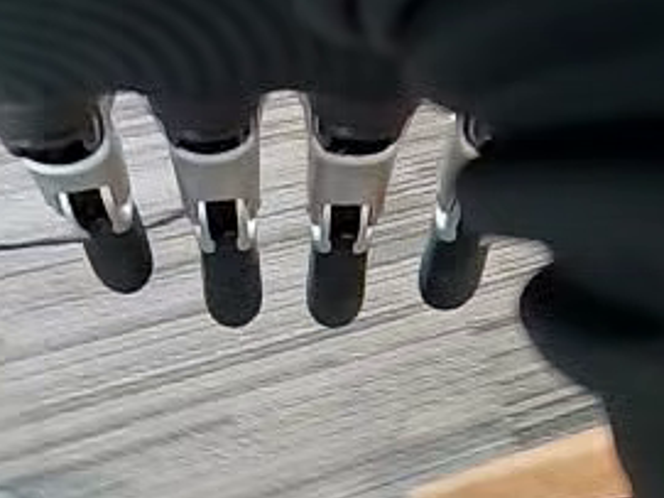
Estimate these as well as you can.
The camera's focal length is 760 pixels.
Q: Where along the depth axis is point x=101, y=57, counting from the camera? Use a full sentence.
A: Along the camera's viewing axis, point x=101, y=57 is 8.7 cm out.
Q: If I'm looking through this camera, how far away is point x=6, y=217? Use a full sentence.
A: Point x=6, y=217 sits 59.0 cm from the camera.
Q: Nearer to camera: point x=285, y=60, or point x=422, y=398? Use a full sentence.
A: Point x=285, y=60 and point x=422, y=398 differ in depth, and the closer of them is point x=285, y=60.
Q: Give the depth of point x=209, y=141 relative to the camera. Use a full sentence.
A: The z-distance from the camera to point x=209, y=141 is 14.3 cm.
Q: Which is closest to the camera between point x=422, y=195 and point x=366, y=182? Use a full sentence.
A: In this photo, of point x=422, y=195 and point x=366, y=182, the one closer to the camera is point x=366, y=182.
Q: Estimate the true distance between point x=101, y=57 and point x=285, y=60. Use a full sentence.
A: The vector from point x=101, y=57 to point x=285, y=60 has a length of 2.0 cm.
